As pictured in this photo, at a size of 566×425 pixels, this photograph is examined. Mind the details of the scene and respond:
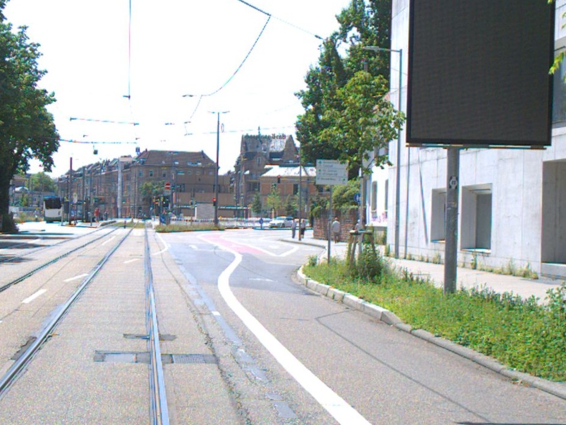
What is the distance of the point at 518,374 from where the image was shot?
38.5 feet

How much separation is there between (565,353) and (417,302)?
5684 mm

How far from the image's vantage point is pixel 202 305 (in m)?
18.2

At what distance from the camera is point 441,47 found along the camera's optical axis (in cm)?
1842

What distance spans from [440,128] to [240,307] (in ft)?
15.0

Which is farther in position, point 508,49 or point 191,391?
point 508,49

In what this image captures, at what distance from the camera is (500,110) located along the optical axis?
18.5 m

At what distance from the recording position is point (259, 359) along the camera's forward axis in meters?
11.7

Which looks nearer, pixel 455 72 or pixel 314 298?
pixel 455 72

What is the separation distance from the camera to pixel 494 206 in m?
33.7

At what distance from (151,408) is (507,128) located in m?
11.5

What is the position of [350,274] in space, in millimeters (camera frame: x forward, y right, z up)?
(25112, 1599, -1413)

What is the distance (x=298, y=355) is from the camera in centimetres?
1230

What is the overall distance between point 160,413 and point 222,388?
4.29ft

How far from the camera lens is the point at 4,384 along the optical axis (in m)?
9.30

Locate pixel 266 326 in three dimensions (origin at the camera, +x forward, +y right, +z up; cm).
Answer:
(1538, -25, -160)

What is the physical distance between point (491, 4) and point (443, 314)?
18.4 feet

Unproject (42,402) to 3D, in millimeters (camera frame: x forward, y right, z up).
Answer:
(8541, -2007, -1515)

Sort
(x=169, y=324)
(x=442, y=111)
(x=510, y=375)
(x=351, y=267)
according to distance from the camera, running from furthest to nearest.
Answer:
1. (x=351, y=267)
2. (x=442, y=111)
3. (x=169, y=324)
4. (x=510, y=375)

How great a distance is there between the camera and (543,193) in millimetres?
29551

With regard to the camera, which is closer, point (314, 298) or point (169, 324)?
point (169, 324)

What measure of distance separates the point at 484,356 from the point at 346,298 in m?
8.38

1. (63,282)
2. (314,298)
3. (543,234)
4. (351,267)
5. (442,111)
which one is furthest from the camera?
(543,234)
